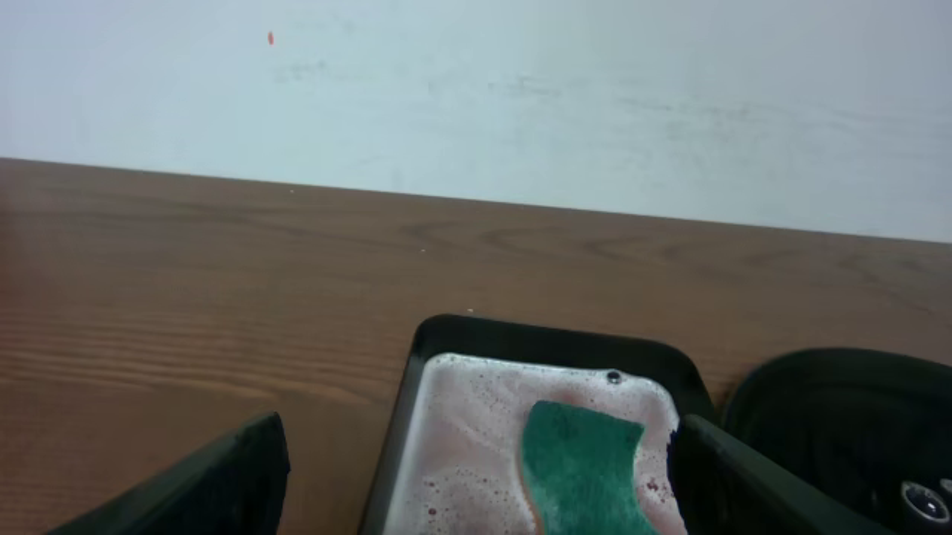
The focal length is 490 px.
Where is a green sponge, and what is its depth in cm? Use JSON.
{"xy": [586, 461], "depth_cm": 25.6}
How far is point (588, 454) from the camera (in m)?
0.261
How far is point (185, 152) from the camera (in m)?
0.560
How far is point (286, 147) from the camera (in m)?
0.565
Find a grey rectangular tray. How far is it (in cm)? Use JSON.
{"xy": [445, 349], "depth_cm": 34.6}
